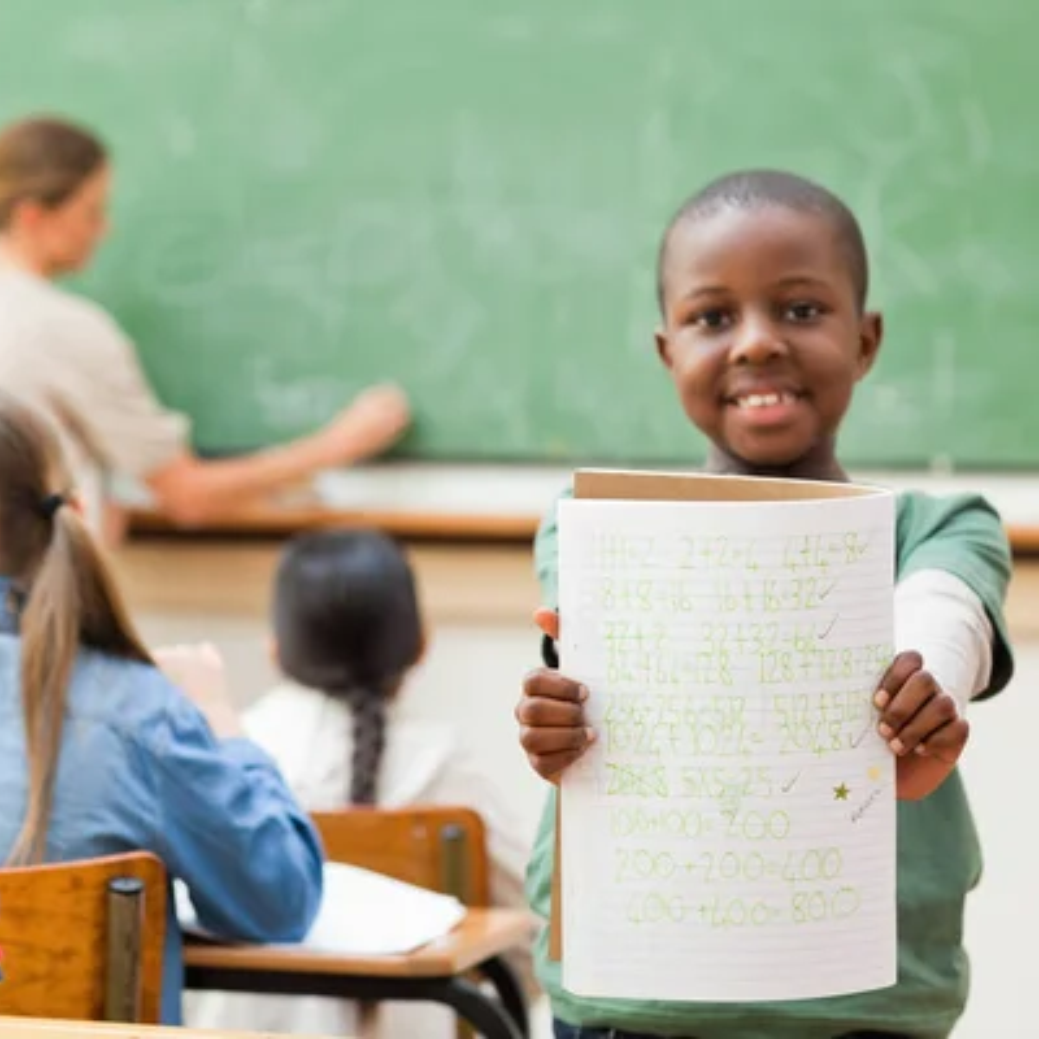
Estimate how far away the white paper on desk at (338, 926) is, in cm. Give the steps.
Endpoints: (173, 882), (462, 919)
Actual span ≈ 30.0 cm
Span in pixels = √((462 - 173)² + (919 - 882)²) = 291 px
Focal length ≈ 3950 px
Distance from the camera = focal length · actual span / span in pixels = 3950 · 30.0 / 291 = 407.2 cm
